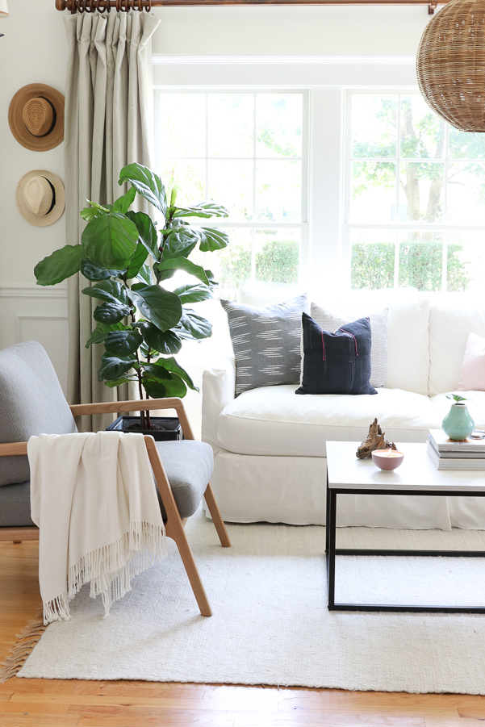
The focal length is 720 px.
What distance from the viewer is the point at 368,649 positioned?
2235 mm

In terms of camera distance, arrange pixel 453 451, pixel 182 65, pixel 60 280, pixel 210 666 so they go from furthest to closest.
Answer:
pixel 182 65 > pixel 60 280 > pixel 453 451 > pixel 210 666

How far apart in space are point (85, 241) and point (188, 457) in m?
0.98

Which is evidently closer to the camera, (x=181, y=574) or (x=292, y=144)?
(x=181, y=574)

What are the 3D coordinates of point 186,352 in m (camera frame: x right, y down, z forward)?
(-0.33, -0.07, 4.27)

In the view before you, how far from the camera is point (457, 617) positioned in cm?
243

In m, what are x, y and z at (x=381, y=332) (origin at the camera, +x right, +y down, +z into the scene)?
(0.71, -0.16, 3.68)

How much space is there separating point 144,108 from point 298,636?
2.87 m

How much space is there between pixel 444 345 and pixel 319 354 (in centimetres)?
78

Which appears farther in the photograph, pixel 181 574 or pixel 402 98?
pixel 402 98

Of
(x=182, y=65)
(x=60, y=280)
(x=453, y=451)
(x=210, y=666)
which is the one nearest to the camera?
(x=210, y=666)

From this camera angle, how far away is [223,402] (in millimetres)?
3281

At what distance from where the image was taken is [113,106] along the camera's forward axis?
3.93 metres

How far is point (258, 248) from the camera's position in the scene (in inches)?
170

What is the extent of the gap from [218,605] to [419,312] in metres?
1.97

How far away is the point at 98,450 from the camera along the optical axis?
2383 mm

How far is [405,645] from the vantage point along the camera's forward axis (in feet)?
7.42

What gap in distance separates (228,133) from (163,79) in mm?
474

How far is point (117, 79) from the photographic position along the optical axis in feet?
12.8

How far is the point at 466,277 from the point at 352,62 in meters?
1.39

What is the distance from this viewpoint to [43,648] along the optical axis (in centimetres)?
226

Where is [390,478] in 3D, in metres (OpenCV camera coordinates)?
(0.50, 0.39, 2.43)

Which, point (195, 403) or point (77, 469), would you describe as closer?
point (77, 469)
